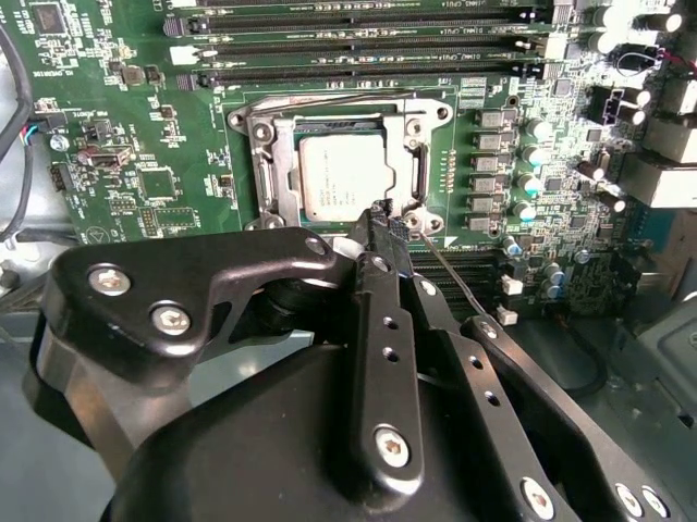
Operator: The surface at <23, 258> vs the surface at <542, 157>: how much deeper into the scene is the first, in cm? Reply in plain English.
Robot: The gap is 5.4 centimetres.
Operator: How far is the surface at <482, 298> from the surface at <426, 302>, in cm? Reply in plain English.
Robot: I'd say 14.2 centimetres.
Operator: Please tell me the depth of the surface at <482, 298> as seen from the camera. I need it in cm. Reply in plain English.
Robot: Roughly 24.5 centimetres.
Operator: How far is the surface at <426, 302> from where the picture was taken, in cm? Reply in plain English.
Robot: About 11.5 centimetres from the camera.
Operator: Quick one: depth of the surface at <588, 399>, in cm? Reply in plain English.
Robot: The depth is 20.0 centimetres.
Operator: how far between the surface at <542, 157> and the surface at <588, 399>
I need it in cm. Reply in plain English.
Robot: It comes to 11.6 centimetres.
Operator: how far away is the surface at <572, 276> from the camera in this shot
I need it in cm. Reply in plain English.
Robot: Approximately 24.0 centimetres.
Operator: How far from the camera would you say the surface at <178, 344> is, in cm? Reply in plain English.
Robot: Depth: 6.8 centimetres.
